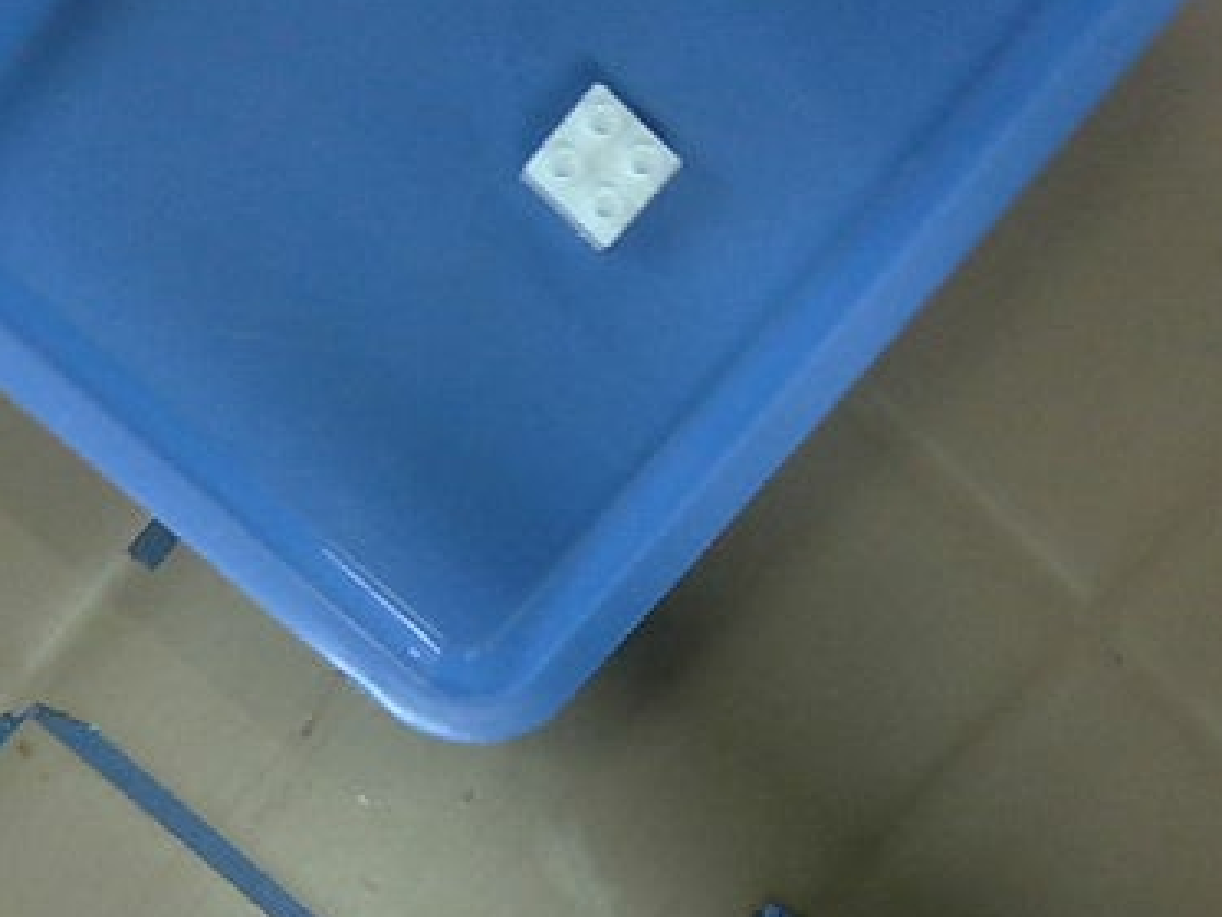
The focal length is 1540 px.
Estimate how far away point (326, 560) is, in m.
0.46
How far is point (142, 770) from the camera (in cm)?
48.6
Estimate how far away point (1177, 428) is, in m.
0.47
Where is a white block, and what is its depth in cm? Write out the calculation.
Pixel: (606, 165)
Endpoints: (558, 213), (640, 123)
Apparent size = sqrt((640 - 558)^2 + (213 - 123)^2) = 122 px
Actual size: about 3.3 cm
Distance from the camera = focal length * actual size / apparent size = 1540 * 3.3 / 122 = 41.7 cm
